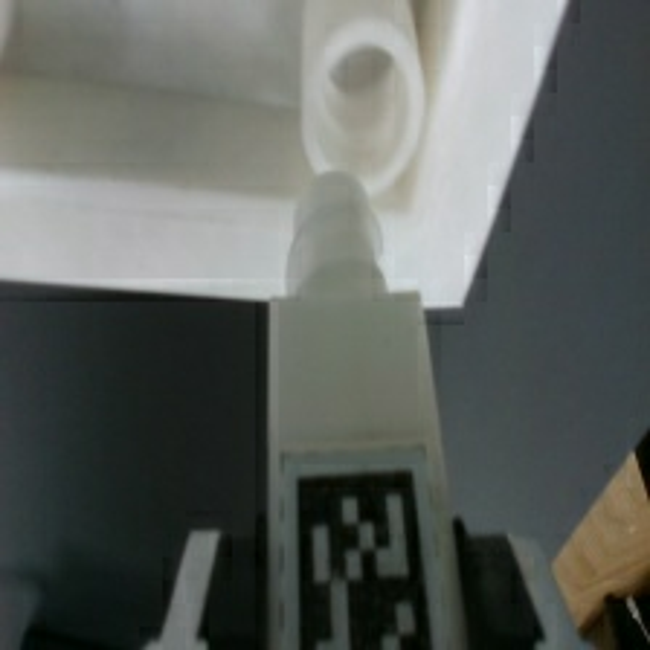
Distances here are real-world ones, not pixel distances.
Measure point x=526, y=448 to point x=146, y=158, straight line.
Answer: 22.8 cm
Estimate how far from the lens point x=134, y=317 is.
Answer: 20.1 cm
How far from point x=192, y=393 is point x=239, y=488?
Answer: 6.0 cm
